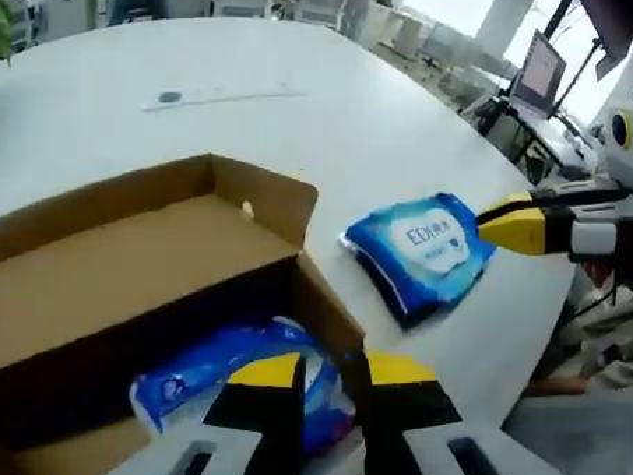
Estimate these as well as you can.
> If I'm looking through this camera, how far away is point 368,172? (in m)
0.391 meters.
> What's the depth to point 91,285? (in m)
0.140 meters.
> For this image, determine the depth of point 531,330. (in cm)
29.7 centimeters.
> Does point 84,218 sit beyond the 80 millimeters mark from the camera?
Yep.
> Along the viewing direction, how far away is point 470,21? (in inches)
122.7 inches.
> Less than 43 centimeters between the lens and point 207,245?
Yep.
